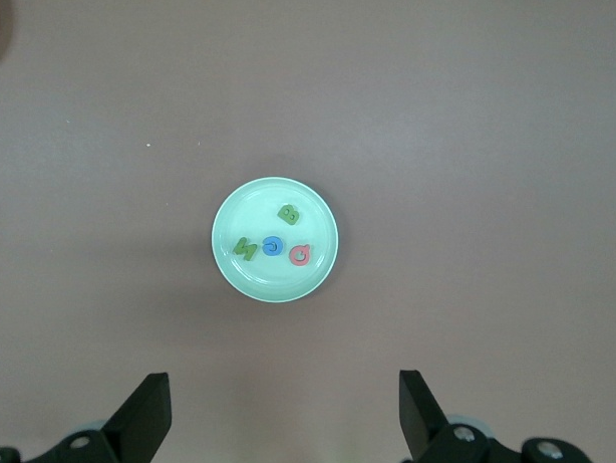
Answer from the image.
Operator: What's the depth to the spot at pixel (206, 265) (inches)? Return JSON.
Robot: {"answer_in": 25.2}
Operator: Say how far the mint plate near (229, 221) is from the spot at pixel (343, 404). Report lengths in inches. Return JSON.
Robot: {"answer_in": 14.4}
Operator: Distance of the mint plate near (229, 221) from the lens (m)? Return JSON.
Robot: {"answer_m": 0.621}
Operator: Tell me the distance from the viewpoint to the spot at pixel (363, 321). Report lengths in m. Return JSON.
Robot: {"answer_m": 0.641}
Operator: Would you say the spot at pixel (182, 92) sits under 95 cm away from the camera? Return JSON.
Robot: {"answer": true}
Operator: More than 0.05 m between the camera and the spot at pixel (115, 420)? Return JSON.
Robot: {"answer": true}
